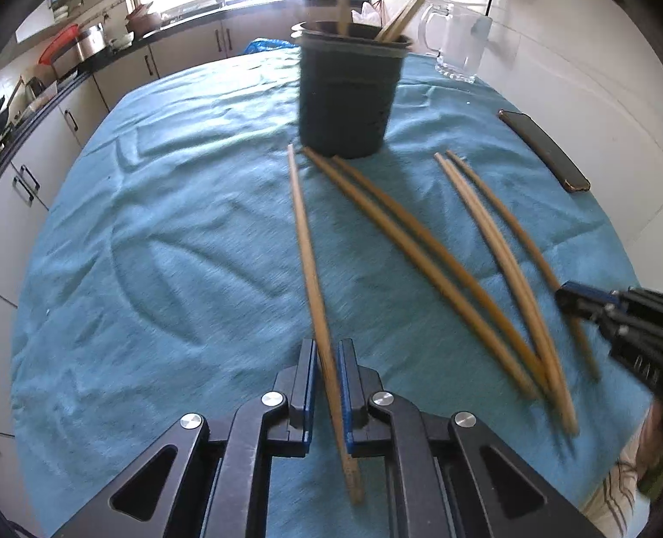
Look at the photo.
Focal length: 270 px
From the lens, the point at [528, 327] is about 5.3 in away.
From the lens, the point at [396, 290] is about 5.8 in away.
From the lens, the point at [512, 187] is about 8.0 in away.
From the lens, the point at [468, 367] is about 4.9 in away.
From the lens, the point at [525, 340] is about 5.2 in away.
